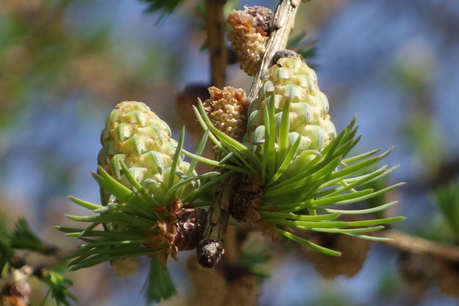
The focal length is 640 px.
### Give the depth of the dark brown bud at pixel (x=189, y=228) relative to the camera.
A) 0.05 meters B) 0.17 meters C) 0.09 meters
C

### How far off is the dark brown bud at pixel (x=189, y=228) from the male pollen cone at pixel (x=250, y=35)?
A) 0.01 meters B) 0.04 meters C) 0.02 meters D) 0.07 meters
B

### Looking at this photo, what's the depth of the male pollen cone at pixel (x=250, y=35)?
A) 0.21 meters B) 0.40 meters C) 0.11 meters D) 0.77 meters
C

